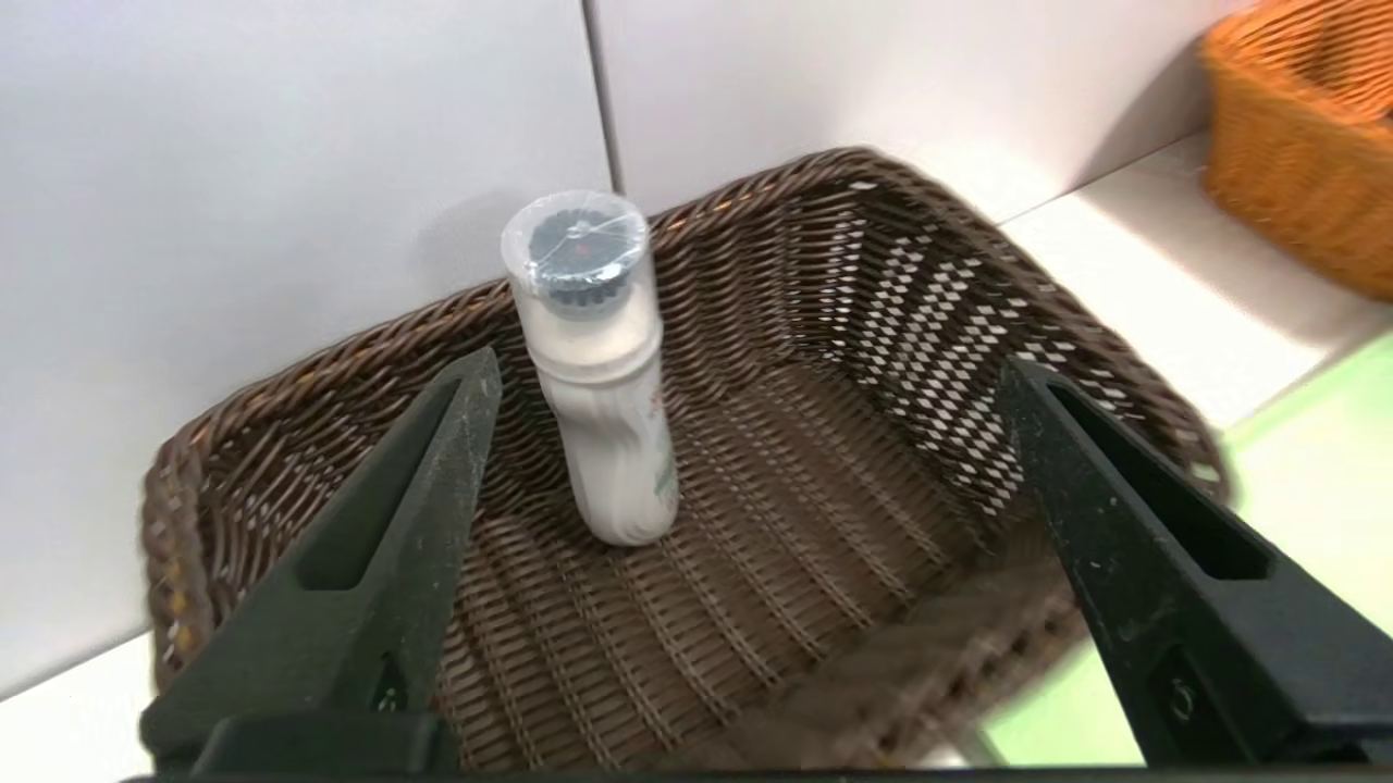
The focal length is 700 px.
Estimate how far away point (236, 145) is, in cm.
19.0
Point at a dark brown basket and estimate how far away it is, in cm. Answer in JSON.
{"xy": [871, 326], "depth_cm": 32.2}
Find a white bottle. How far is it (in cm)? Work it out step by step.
Position in the image: (602, 392)
Edges: (537, 377), (660, 360)
Apparent size = √((660 − 537)² + (377 − 360)²) = 124 px
Real size ≈ 3.7 cm
Distance from the camera = focal length × real size / apparent size = 700 × 3.7 / 124 = 20.9 cm
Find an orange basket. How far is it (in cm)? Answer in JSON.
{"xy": [1295, 163], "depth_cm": 35.6}
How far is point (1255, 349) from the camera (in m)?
0.36
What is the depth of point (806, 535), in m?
0.30
